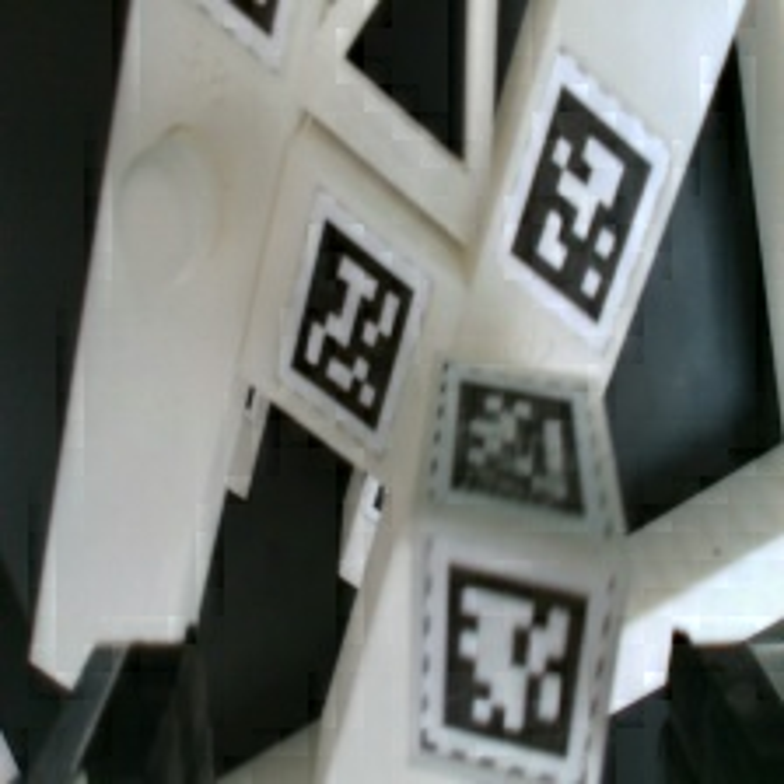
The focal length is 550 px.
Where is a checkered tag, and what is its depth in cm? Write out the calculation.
Location: (519, 652)
Opposite edges: (421, 655), (610, 663)
Apparent size = √((610 − 421)² + (663 − 655)²) = 189 px
Physical size ≈ 2.9 cm
Depth = focal length × physical size / apparent size = 550 × 2.9 / 189 = 8.4 cm
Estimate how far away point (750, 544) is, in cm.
20.5
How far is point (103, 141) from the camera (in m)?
0.206
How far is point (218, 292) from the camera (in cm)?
11.7
